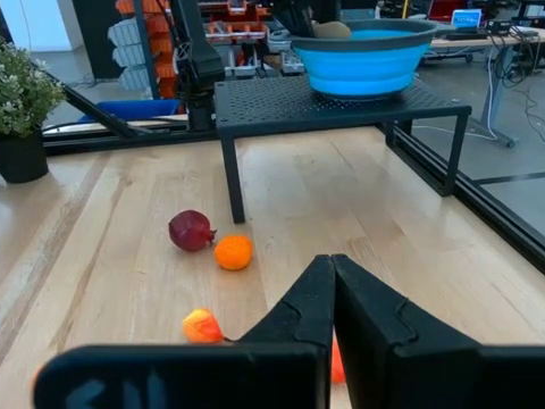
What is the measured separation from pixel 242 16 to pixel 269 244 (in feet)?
6.958

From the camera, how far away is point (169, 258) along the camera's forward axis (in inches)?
17.29

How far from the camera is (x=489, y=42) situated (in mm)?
2267

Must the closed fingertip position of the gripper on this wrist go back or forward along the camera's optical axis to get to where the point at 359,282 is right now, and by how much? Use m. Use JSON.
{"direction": "back", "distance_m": 0.025}

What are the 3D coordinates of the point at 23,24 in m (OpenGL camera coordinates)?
(-3.174, 2.297, -4.838)

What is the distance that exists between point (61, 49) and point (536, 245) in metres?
6.037

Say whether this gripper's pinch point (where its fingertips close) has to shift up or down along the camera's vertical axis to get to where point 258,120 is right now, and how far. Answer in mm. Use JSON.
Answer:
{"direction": "up", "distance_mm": 117}

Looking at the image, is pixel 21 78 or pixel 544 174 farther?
pixel 544 174

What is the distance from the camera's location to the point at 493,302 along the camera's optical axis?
0.350 metres

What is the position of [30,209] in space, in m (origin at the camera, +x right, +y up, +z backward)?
(-0.352, -0.008, -0.550)

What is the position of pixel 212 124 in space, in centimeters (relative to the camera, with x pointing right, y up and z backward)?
(-11.8, 16.0, -74.2)

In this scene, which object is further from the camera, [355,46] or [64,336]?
[355,46]

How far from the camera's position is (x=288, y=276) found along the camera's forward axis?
40.1 cm

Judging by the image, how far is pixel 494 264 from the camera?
397mm

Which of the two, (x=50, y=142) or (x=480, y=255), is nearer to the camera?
(x=480, y=255)

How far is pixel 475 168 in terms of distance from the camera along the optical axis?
95.56 inches

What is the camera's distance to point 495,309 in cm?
34.3

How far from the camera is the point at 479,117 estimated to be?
306.0cm

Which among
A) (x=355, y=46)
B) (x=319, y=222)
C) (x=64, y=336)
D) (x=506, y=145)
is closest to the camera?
(x=64, y=336)

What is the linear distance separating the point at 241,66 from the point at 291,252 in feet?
6.598

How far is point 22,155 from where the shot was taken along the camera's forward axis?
599 millimetres

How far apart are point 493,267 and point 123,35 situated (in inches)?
109.63

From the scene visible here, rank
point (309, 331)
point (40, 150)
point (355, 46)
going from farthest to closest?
1. point (40, 150)
2. point (355, 46)
3. point (309, 331)

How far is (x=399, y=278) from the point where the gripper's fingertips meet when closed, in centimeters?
31.0

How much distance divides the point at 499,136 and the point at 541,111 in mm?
1007

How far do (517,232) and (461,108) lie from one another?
0.166m

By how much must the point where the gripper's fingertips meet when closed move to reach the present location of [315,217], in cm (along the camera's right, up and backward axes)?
(4.2, 0.1, -38.8)
